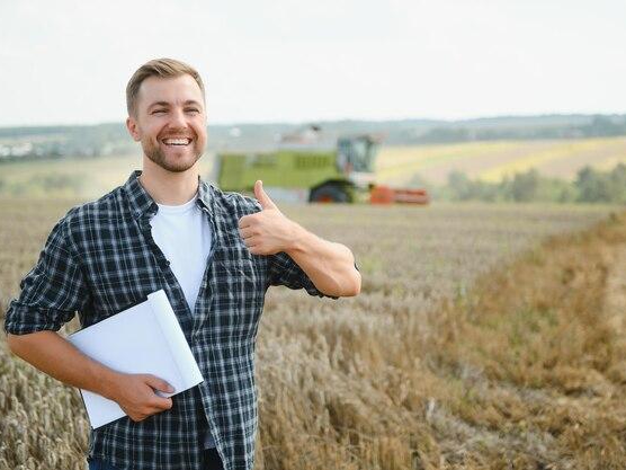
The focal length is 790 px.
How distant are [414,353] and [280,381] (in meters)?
1.97

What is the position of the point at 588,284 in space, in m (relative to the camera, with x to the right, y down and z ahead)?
(3.88, 0.70, 11.09)

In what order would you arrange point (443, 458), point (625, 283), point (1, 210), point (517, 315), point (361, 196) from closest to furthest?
1. point (443, 458)
2. point (517, 315)
3. point (625, 283)
4. point (1, 210)
5. point (361, 196)

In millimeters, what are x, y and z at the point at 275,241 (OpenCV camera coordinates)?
(-100, 18, 2089)

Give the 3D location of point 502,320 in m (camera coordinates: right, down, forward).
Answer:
(1.88, 0.85, 7.79)

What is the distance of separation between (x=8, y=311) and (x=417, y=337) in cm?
458

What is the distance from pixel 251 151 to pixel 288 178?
3002 millimetres

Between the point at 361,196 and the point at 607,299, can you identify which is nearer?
the point at 607,299

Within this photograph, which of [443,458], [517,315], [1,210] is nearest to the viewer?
[443,458]

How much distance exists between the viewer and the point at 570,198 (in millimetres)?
45189

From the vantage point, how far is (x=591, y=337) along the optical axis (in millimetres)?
7089

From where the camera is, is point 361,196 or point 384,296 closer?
point 384,296

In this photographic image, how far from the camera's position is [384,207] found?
35983 millimetres

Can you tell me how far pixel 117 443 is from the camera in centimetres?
219

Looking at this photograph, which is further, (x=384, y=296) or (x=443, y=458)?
(x=384, y=296)

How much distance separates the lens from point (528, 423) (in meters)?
4.87

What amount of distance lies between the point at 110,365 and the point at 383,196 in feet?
127

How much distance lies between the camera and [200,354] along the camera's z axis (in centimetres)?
216

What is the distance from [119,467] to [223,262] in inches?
25.3

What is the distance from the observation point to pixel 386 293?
9426 millimetres

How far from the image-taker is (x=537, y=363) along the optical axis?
20.1 feet

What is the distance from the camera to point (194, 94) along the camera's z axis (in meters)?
2.19

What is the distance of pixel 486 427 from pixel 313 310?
8.37 ft
